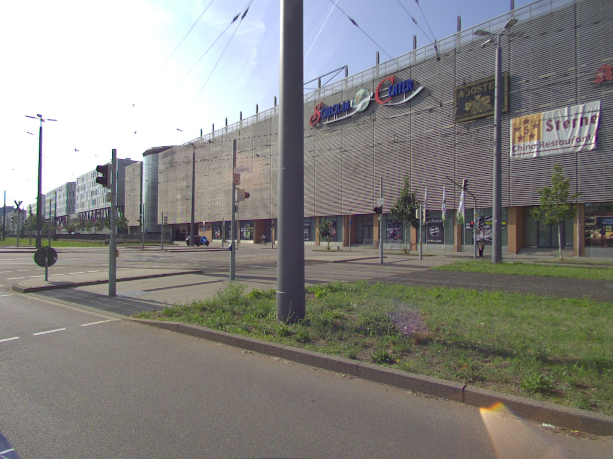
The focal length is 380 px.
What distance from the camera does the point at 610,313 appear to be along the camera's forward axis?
310 inches

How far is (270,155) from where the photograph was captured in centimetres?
6578

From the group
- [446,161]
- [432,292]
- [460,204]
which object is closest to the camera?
[432,292]

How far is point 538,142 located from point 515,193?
4844mm

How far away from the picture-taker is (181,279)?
1254cm

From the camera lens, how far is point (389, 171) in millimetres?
49124

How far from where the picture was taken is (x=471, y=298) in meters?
9.35

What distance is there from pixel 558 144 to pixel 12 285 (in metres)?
41.3

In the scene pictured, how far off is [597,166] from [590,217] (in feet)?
13.7

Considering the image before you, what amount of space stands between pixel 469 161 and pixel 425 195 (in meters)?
5.60

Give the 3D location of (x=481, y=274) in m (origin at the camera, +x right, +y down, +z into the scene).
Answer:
(7.25, 1.83, 16.55)

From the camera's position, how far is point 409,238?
47.0 meters

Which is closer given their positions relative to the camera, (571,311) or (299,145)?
(299,145)

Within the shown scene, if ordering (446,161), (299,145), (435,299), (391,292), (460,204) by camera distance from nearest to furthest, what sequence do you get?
(299,145) → (435,299) → (391,292) → (460,204) → (446,161)

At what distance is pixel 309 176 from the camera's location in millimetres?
59691

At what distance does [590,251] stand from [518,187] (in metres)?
7.93

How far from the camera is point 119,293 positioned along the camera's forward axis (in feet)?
31.1

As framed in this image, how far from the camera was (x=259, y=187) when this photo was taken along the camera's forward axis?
69.1 m

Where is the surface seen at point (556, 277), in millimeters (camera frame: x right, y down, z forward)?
(9538, 1794, 15368)

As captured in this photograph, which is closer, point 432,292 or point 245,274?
point 432,292

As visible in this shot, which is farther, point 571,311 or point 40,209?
point 40,209

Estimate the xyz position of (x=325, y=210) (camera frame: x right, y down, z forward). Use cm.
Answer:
(268, -274, 5645)

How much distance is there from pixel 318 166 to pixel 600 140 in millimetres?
33404
